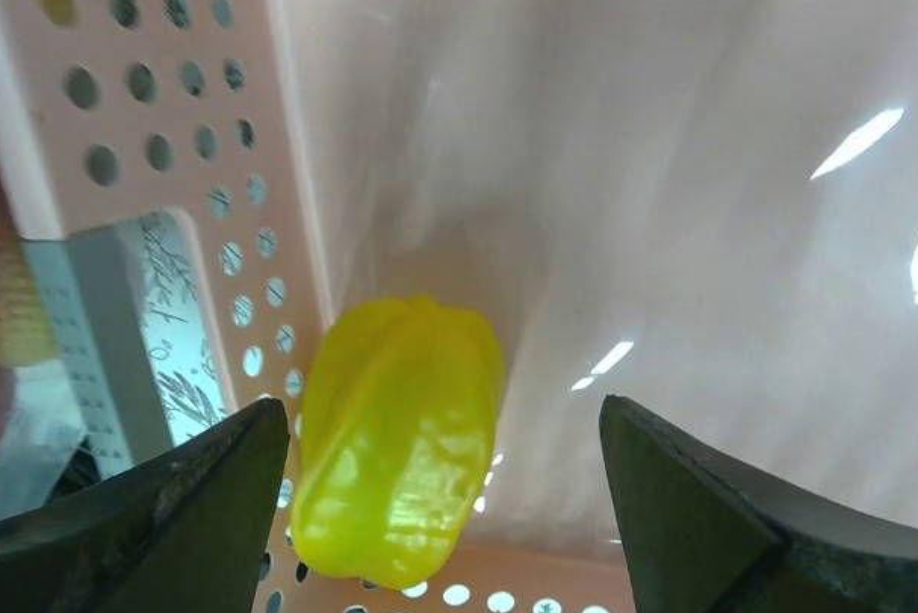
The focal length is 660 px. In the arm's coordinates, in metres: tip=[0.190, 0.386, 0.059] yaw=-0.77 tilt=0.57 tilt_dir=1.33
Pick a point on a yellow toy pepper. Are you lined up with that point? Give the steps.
Yellow toy pepper: pixel (406, 379)
Where the gripper would land: (461, 385)
Gap right in the picture: about -0.013 m
Gap up in the picture: about 0.003 m
Picture right, in the arm's axes = (cos(yaw), sin(yaw)) = (cos(-0.77), sin(-0.77)) = (0.718, -0.696)
Picture up, in the arm's axes = (-sin(yaw), cos(yaw)) = (0.696, 0.718)
Move = gap right * picture right + gap up * picture up = -0.013 * (0.718, -0.696) + 0.003 * (0.696, 0.718) = (-0.007, 0.011) m
New position = tip + move = (0.190, 0.386) + (-0.007, 0.011) = (0.183, 0.397) m
Distance to move = sqrt((-0.007)^2 + 0.011^2) = 0.013 m
Lined up (within 0.02 m)? 0.013 < 0.02, so yes
